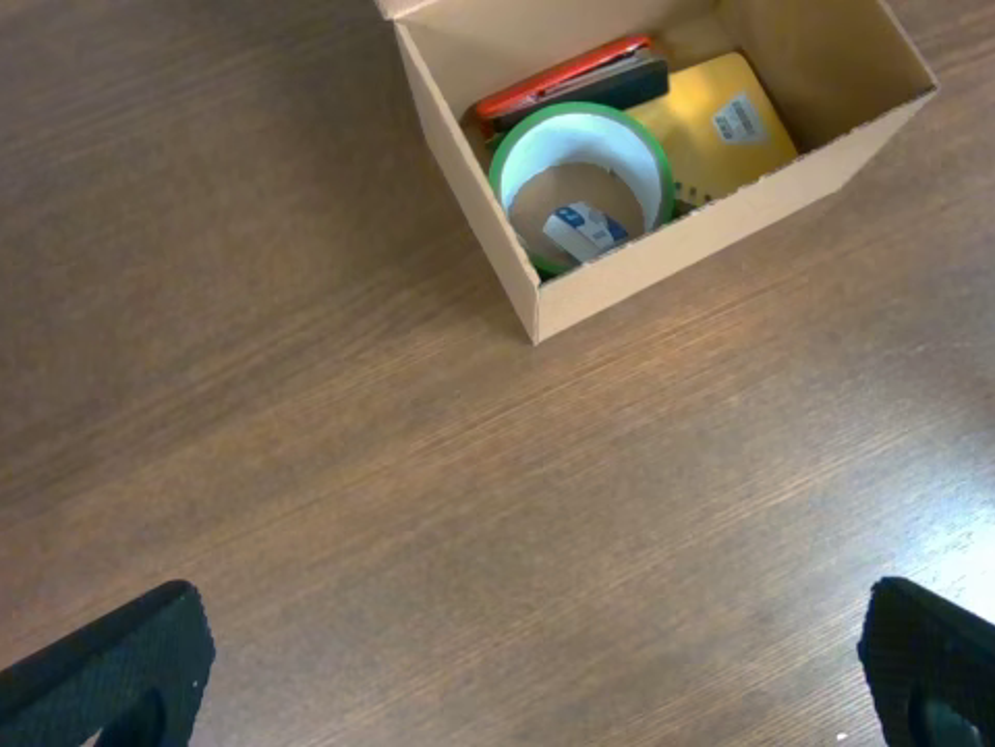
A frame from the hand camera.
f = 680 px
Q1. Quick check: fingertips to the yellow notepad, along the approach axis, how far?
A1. 312 mm

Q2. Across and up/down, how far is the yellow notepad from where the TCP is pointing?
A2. right by 92 mm; up by 34 mm

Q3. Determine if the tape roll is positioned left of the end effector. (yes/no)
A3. no

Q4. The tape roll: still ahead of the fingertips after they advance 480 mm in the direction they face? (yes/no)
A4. no

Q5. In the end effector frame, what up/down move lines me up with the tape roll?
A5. up by 32 mm

